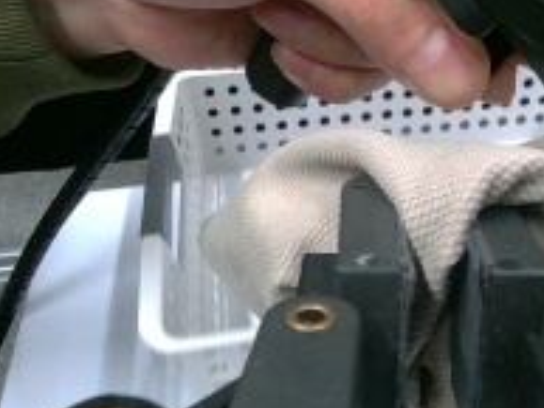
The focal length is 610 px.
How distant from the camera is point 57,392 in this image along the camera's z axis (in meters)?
0.341

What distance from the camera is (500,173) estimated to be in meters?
0.085

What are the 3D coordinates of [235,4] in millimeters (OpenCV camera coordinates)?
(-9, -51, 156)

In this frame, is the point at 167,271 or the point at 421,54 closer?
the point at 421,54

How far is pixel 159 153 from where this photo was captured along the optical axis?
343 mm

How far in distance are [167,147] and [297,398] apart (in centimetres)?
29.9

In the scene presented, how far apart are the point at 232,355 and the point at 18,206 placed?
1340mm

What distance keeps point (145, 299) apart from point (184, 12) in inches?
5.38

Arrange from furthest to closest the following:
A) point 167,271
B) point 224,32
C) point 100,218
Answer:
point 100,218, point 167,271, point 224,32

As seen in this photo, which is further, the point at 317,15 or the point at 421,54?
the point at 317,15

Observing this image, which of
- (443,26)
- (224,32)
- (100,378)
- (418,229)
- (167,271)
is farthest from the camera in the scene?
(100,378)

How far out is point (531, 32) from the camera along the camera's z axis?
10.2cm

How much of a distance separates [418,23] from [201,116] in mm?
306

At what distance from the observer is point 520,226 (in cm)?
8.1

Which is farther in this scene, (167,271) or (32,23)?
(167,271)

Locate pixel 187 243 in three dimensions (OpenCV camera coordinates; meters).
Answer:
(-0.045, 0.021, 0.352)

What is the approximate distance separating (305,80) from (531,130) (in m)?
0.334

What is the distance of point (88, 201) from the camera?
1.465ft

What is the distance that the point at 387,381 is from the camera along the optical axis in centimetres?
7.8

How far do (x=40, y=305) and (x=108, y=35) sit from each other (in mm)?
237

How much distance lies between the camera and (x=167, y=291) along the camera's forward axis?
285 mm

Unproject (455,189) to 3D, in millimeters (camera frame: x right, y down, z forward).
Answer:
(26, -2, 85)

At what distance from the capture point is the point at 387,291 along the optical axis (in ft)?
0.247
